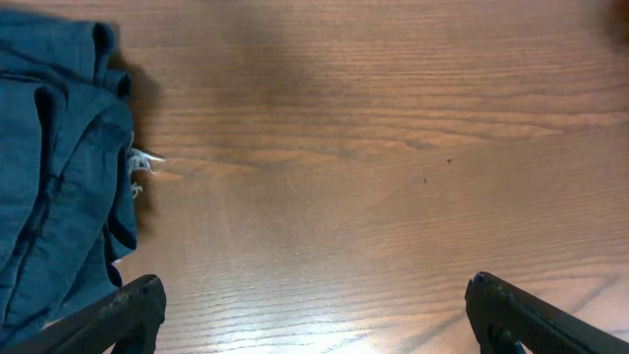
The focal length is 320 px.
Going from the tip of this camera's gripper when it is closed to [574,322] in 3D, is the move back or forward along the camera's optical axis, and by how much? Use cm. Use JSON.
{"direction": "back", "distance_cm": 3.2}

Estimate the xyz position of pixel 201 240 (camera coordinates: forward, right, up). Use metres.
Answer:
(0.315, -0.113, -0.062)

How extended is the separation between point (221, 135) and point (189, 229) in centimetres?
10.1

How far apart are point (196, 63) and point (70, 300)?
9.53 inches

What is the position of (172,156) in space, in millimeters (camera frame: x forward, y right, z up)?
(321, -145, 21)

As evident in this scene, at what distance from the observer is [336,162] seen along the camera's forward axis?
13.58 inches

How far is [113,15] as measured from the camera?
0.332 meters

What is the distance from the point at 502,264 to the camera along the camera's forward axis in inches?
14.07

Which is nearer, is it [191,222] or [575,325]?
[575,325]

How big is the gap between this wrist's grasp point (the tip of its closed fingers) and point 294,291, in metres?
0.241

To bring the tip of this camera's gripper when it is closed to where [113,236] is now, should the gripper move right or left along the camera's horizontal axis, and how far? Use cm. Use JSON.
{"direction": "left", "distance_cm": 16.1}

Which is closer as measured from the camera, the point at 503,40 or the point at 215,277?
the point at 215,277

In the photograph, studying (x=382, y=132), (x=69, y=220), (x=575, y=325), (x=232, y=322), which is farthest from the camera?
(x=382, y=132)

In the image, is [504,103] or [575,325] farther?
[504,103]

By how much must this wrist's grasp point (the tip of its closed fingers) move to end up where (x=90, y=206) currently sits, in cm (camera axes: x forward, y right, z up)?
(14.8, -17.2, 1.2)

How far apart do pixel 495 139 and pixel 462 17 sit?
0.157 metres

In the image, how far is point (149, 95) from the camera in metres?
0.326

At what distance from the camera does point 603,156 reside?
1.298 feet

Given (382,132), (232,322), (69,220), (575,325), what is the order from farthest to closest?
(382,132)
(232,322)
(69,220)
(575,325)

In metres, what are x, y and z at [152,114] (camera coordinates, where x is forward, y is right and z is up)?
(0.324, -0.167, 0.064)

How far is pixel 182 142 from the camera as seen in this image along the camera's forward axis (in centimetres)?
32.5

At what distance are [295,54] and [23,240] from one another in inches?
11.41

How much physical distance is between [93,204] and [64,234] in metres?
0.028

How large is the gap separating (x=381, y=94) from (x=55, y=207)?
0.321 meters

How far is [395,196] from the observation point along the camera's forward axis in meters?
0.350

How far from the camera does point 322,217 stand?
0.335 meters

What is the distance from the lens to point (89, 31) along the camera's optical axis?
11.17 inches
